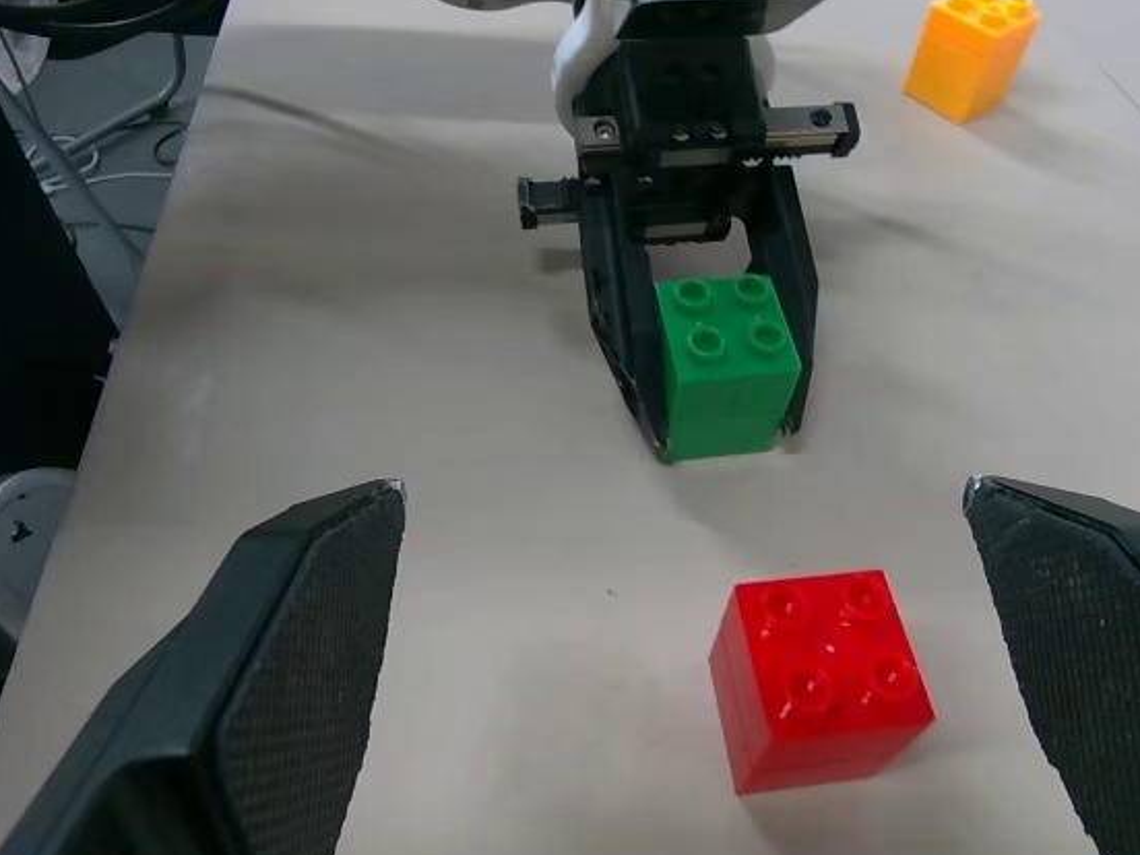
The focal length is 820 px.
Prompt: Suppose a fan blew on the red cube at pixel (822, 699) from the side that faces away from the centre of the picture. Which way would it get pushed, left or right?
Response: left

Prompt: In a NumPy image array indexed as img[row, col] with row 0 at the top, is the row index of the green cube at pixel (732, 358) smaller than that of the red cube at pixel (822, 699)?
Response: yes

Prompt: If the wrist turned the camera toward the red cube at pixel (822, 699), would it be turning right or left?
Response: right

